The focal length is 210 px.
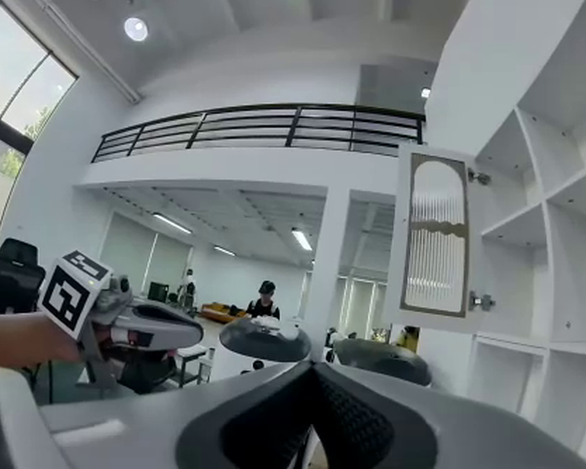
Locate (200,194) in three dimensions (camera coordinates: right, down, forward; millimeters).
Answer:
(-1418, -628, 3176)

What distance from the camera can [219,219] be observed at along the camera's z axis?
158.65 inches

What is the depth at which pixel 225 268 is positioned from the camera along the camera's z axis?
238.56 inches

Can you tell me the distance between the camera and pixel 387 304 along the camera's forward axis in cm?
55.3

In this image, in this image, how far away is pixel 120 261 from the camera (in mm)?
4539

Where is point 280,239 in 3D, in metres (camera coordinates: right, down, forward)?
(-0.258, 0.096, 4.319)

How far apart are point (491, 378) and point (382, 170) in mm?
1836

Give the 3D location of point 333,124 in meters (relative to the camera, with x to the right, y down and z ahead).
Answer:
(0.461, -1.320, 2.394)

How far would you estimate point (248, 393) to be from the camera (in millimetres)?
61

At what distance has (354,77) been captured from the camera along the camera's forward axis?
273.4 cm

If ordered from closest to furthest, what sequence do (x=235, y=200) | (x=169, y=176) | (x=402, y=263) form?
(x=402, y=263)
(x=169, y=176)
(x=235, y=200)

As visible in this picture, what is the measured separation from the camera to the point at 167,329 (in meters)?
0.215

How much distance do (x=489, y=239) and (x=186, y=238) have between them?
21.791ft

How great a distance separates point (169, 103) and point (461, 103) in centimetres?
443.8

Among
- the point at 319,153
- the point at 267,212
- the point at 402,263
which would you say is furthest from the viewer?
the point at 267,212

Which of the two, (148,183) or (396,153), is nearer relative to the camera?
(396,153)

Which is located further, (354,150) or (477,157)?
(354,150)

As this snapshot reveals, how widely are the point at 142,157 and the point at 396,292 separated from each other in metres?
3.624

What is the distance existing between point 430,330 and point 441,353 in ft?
0.910

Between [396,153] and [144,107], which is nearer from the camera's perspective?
[396,153]

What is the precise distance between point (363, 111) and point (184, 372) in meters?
3.501

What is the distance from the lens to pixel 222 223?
420.5 cm

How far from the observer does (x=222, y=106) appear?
304.5 cm
